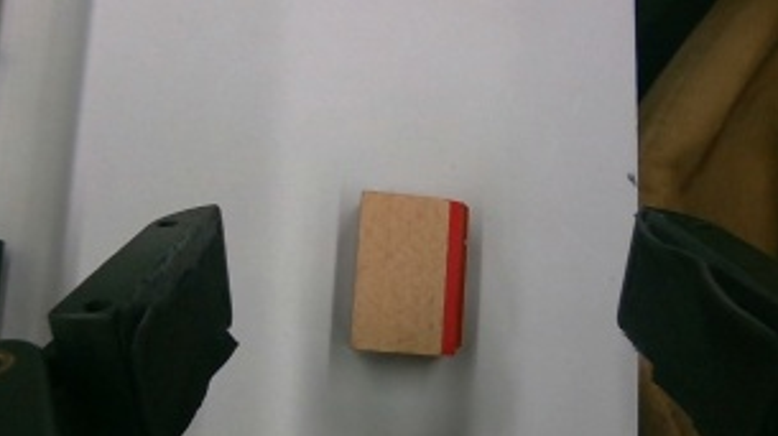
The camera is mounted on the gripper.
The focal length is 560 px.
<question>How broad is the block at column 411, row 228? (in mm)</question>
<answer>23 mm</answer>
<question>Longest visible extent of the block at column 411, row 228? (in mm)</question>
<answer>35 mm</answer>
